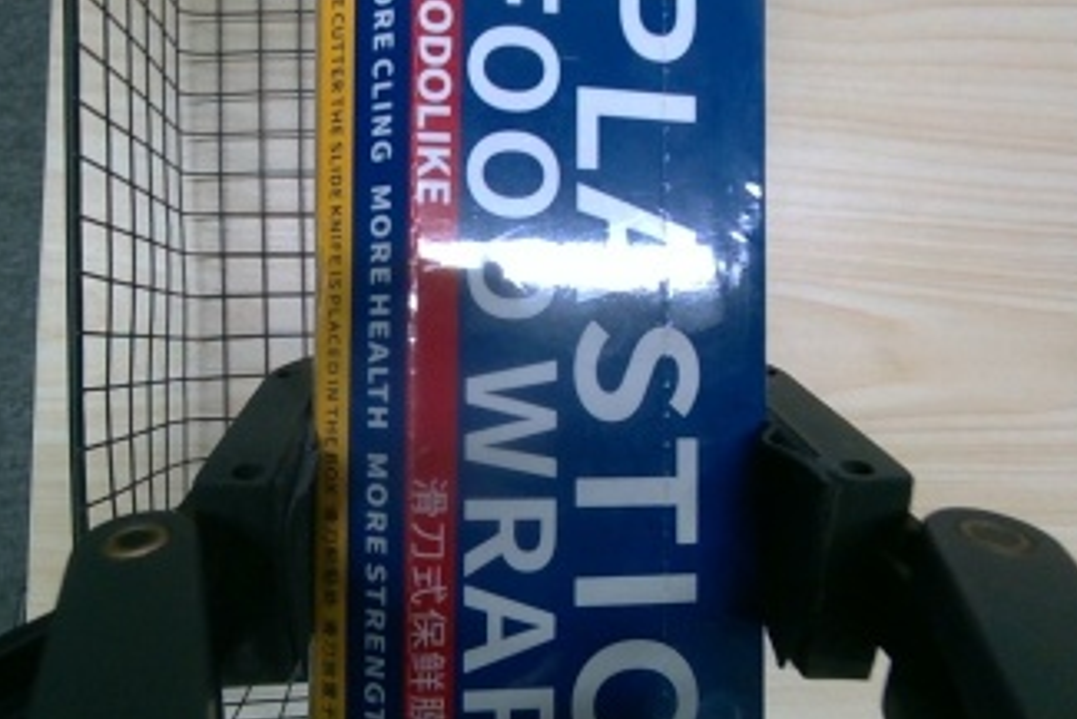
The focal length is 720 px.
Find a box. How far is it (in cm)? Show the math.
Location: (541, 386)
Opposite edges: (319, 358), (763, 362)
Apparent size = √((763 − 319)² + (362 − 358)²) = 444 px
Physical size ≈ 5.2 cm
Distance = focal length × physical size / apparent size = 720 × 5.2 / 444 = 8.4 cm
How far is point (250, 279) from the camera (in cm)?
22.9
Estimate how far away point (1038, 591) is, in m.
0.061
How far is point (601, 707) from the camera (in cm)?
8.2
